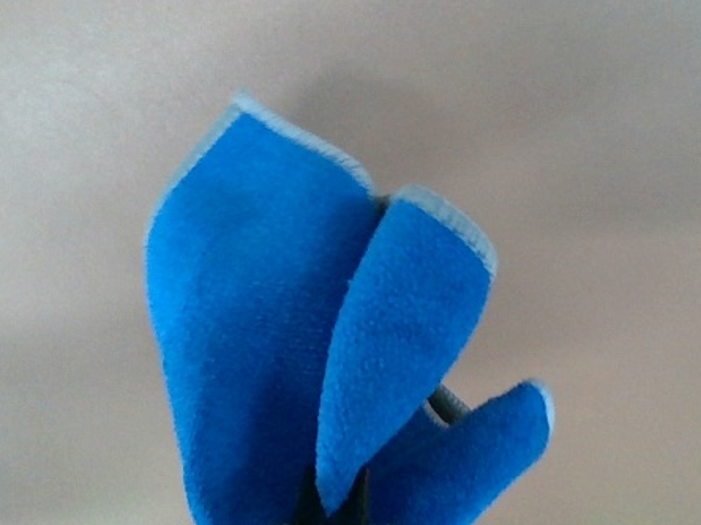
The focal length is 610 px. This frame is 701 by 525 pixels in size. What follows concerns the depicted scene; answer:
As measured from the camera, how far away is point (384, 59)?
34.4 centimetres

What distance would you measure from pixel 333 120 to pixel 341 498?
27.1 cm

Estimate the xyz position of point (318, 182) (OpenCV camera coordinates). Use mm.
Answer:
(-11, -27, 207)

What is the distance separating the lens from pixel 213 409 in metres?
0.15

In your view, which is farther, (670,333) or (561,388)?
(561,388)

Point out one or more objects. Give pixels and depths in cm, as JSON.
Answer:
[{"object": "folded cloth", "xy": [280, 303], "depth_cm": 16.7}]

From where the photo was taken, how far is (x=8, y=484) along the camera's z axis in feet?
2.15

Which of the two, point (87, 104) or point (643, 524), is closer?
point (87, 104)

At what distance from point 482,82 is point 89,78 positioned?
245 mm

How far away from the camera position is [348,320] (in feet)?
0.51

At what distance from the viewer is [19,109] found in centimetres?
41.8

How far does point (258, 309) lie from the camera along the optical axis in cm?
16.5

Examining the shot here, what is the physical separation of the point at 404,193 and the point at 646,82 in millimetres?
146

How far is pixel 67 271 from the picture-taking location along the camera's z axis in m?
0.48

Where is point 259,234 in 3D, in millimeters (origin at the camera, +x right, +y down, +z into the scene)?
(-27, -8, 183)

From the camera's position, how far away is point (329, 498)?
0.14 m

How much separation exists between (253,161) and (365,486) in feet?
0.39

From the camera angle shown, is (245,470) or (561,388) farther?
(561,388)
